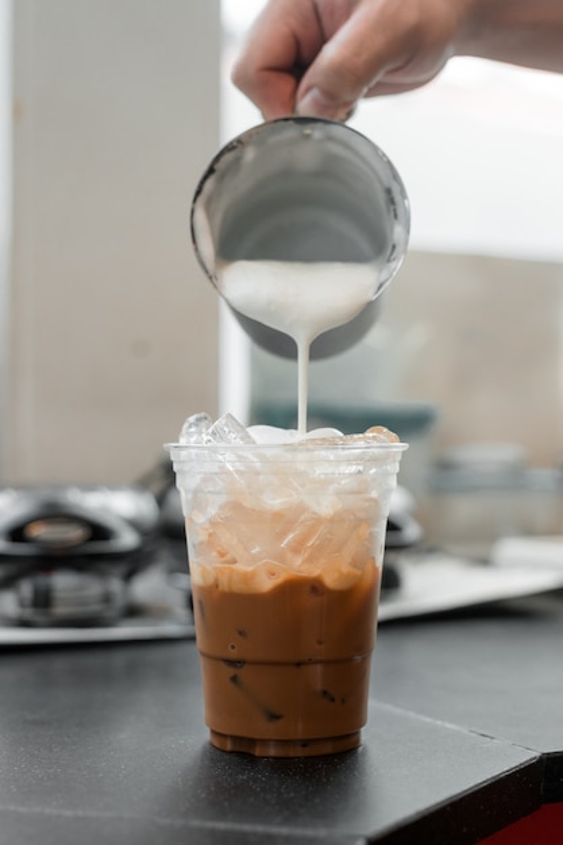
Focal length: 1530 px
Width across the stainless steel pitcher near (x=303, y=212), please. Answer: 0.090 meters.
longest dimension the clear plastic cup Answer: 0.110 meters.
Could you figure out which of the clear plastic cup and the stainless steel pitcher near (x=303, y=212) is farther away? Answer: The stainless steel pitcher.
